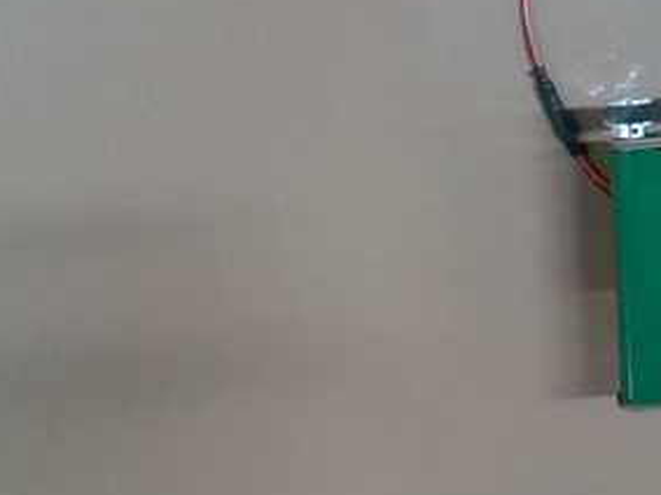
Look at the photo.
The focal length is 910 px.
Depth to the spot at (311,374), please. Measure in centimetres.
59.6 centimeters

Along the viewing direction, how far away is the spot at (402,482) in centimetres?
61.1 centimeters

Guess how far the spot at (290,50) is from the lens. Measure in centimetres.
54.8 centimeters

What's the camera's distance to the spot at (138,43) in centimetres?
55.1 centimeters

